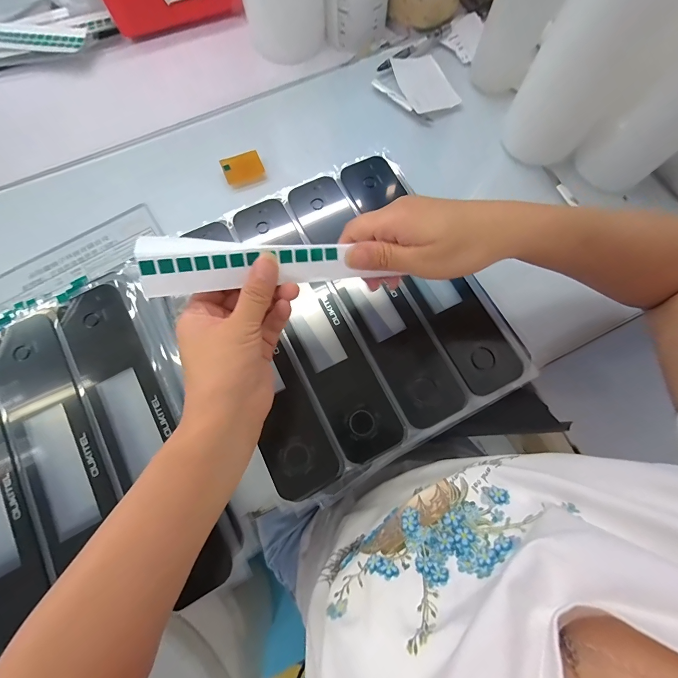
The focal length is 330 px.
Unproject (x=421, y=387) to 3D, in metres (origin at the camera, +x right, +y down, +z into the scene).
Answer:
(0.084, 0.050, 0.332)

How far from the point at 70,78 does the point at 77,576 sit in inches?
24.92

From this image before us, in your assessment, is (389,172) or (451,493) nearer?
(451,493)

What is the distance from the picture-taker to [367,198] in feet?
1.296

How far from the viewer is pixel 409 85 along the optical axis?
0.457 m

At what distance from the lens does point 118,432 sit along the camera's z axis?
0.312 metres

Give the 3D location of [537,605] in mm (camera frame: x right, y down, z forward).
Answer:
(94, 127, 155)

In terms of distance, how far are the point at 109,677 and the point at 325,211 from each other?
16.41 inches

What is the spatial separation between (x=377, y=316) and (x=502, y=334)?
13.7 centimetres

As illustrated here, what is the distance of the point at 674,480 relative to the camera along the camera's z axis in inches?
7.03

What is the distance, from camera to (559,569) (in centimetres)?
16.1

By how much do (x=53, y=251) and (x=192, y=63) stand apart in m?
0.355

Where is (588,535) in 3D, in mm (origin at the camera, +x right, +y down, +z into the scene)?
(132, 104, 171)

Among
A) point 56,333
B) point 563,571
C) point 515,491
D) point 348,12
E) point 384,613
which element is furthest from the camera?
point 348,12

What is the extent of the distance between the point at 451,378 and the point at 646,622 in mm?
214

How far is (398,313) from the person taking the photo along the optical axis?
0.355 m

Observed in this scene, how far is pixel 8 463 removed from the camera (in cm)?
30.3

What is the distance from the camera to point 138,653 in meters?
0.202

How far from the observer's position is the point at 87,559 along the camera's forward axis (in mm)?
190

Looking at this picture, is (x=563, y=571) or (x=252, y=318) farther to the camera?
(x=252, y=318)

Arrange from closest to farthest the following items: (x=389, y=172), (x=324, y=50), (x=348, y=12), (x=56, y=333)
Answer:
(x=56, y=333) < (x=389, y=172) < (x=348, y=12) < (x=324, y=50)

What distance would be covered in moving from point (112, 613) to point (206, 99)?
657mm

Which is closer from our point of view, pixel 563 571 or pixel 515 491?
pixel 563 571
